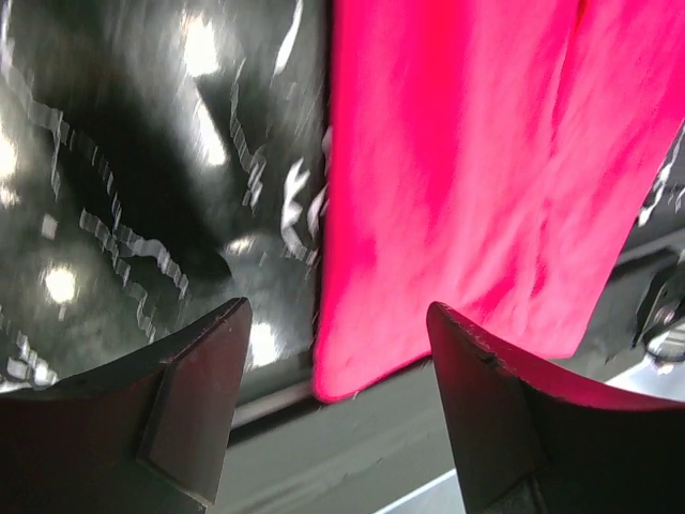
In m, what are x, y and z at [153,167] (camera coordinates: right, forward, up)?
(-0.058, 0.127, 0.029)

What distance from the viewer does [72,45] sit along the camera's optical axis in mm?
105

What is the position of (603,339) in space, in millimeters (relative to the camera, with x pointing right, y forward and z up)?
(202, 322, -62)

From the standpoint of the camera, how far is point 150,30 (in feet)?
0.365

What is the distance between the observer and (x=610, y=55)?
188 millimetres

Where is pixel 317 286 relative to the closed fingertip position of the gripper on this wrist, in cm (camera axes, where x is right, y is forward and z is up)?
(-0.9, 2.7, 0.9)

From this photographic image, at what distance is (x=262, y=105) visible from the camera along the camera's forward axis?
0.133m

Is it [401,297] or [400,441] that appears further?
[400,441]

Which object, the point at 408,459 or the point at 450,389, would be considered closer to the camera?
the point at 450,389

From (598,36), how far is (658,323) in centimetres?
26.8

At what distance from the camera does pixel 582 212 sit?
225mm

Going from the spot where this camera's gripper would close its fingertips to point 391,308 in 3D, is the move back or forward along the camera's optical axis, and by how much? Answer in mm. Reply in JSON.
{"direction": "forward", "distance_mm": 45}

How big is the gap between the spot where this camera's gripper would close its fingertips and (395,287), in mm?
48

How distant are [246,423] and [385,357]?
74 millimetres

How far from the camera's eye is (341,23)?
0.427 ft

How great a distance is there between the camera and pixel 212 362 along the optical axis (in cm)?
10.7

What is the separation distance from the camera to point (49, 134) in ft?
0.366

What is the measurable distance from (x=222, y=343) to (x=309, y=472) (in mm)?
147

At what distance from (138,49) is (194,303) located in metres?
0.084

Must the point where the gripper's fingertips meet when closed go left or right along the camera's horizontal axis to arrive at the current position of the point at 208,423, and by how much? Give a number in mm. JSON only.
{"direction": "left", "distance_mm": 32}

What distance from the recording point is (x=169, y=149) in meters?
0.127

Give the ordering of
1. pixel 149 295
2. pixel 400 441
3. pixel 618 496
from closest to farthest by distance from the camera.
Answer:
pixel 618 496
pixel 149 295
pixel 400 441

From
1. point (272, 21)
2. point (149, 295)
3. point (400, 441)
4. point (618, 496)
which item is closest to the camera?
point (618, 496)

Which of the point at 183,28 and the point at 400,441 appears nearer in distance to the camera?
the point at 183,28

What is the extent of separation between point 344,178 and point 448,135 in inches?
1.86

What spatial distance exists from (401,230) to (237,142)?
7.6 cm

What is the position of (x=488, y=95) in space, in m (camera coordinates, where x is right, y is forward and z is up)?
(0.058, 0.165, 0.066)
